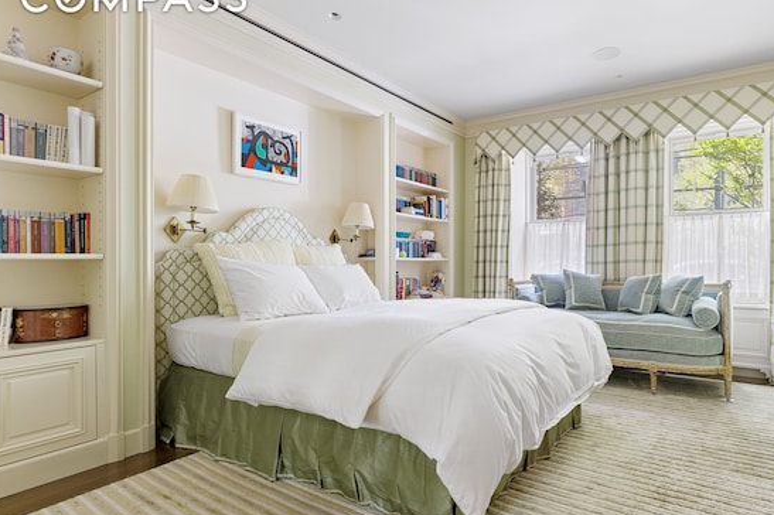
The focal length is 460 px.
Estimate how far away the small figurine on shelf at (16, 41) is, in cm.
217.6
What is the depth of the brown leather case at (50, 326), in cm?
226.1
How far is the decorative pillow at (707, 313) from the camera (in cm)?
351.8
